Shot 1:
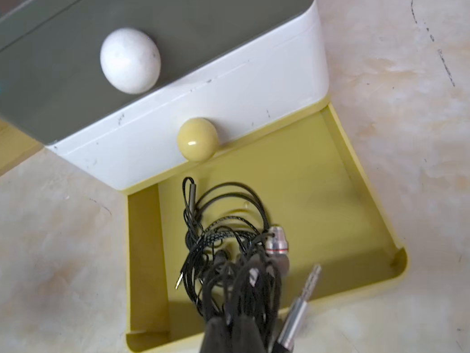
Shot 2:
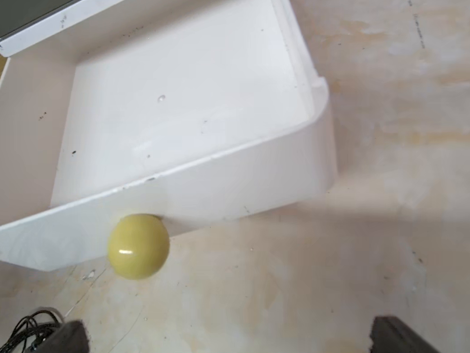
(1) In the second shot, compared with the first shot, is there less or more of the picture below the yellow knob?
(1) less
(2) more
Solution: (1)
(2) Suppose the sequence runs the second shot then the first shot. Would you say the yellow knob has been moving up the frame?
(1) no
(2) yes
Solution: (2)
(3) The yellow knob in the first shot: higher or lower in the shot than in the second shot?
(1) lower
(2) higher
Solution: (2)
